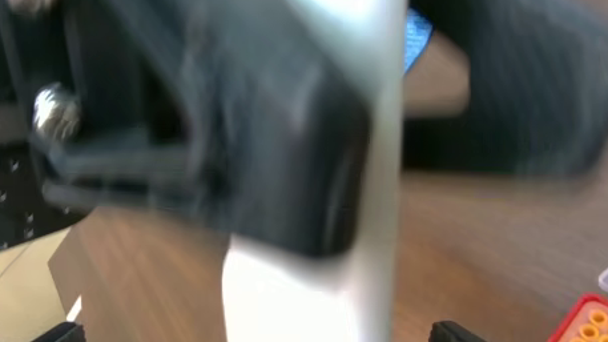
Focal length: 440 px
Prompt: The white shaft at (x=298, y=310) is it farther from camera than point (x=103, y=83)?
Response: nope

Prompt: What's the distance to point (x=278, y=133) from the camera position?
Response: 5 centimetres

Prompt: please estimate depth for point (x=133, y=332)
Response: 54 centimetres

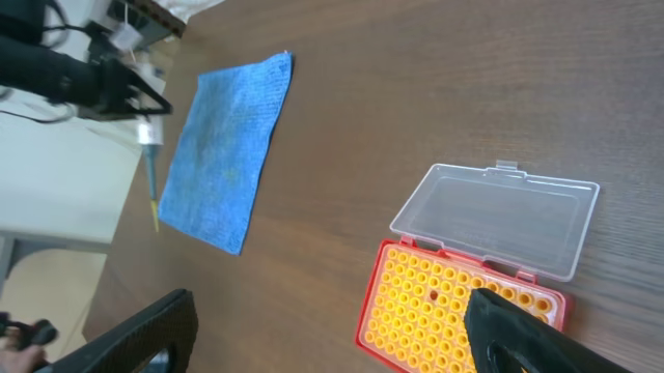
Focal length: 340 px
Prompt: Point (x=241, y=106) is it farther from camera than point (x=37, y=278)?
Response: nope

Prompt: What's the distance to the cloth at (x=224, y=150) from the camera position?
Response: 57 centimetres

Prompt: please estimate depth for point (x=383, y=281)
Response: 26 centimetres

